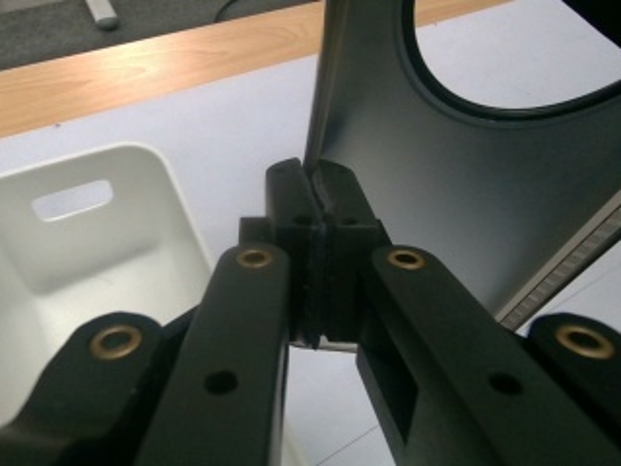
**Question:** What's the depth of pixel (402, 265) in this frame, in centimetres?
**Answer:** 7.9 cm

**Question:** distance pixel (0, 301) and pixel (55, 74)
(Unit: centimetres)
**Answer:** 26.5 cm

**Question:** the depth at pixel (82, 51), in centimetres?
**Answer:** 125.9 cm

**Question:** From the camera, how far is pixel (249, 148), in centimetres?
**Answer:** 33.9 cm

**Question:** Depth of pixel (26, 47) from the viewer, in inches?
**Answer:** 47.8 in

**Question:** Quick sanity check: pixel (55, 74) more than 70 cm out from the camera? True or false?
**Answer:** False

